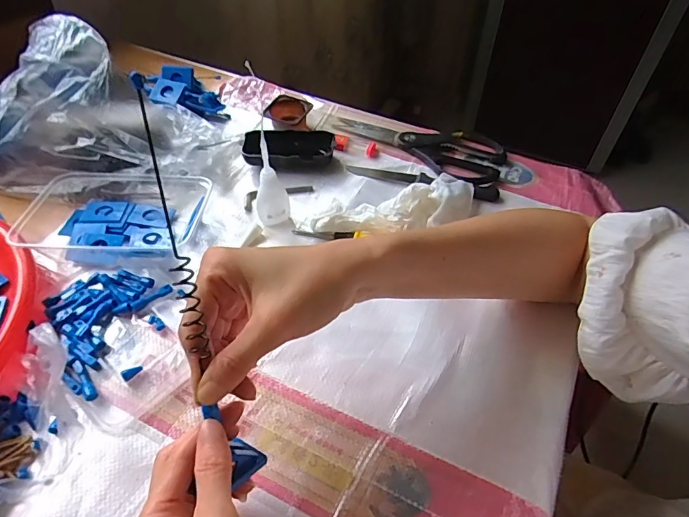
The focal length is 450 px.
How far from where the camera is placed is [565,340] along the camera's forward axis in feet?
1.310

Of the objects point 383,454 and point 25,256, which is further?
point 25,256

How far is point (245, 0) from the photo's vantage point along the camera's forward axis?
3.782ft

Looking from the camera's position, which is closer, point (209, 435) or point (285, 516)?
point (209, 435)

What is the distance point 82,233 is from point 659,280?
0.509m

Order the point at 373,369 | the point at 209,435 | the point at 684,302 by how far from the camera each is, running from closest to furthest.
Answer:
the point at 209,435 < the point at 684,302 < the point at 373,369

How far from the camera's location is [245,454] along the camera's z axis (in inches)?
10.86

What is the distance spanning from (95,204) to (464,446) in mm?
440

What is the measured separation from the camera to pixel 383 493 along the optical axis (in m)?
0.311

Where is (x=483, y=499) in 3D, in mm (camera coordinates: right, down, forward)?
(96, 167, 309)

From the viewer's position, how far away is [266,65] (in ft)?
4.269

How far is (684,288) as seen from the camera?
11.57 inches

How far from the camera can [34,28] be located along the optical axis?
0.502m

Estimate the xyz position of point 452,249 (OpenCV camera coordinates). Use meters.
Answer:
(0.078, -0.007, 0.323)

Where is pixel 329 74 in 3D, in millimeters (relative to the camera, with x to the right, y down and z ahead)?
(-59, -725, 1797)

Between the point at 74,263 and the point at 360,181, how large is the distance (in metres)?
0.311

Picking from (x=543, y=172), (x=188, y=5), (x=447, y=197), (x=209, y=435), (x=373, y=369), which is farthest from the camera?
(x=188, y=5)

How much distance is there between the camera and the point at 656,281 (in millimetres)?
311

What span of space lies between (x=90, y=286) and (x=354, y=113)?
402 millimetres

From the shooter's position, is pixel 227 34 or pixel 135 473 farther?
pixel 227 34

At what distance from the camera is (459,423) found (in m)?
0.349

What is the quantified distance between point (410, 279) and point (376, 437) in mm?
124

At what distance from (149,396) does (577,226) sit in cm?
38.2
